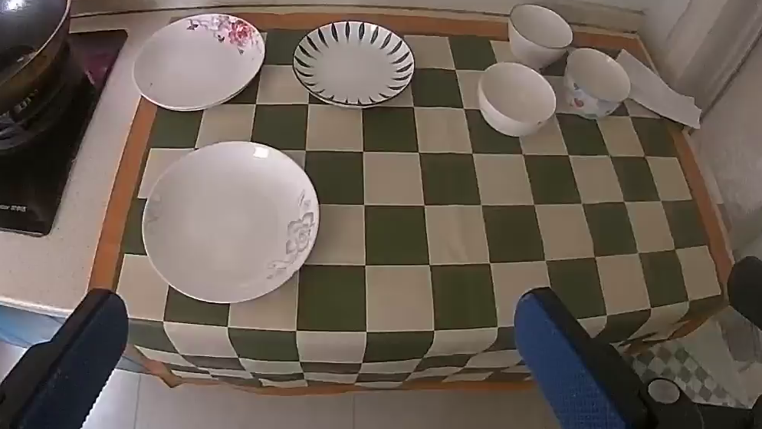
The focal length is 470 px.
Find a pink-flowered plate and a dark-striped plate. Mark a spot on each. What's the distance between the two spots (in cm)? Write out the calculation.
Pink-flowered plate: at (198, 62), depth ≈ 70.0 cm
Dark-striped plate: at (353, 64), depth ≈ 69.3 cm
Offset in the image plane ≈ 23.7 cm
Depth offset = 70.0 − 69.3 = 0.7 cm
Total distance = √(offset in the image plane² + depth offset²) = √(23.7² + 0.7²) = 23.7 cm
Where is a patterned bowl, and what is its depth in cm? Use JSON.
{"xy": [595, 83], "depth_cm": 64.2}
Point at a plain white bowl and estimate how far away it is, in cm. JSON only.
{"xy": [517, 98], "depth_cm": 62.4}
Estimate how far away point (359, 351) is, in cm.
48.3
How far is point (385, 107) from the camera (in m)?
0.646
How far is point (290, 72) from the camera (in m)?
0.684
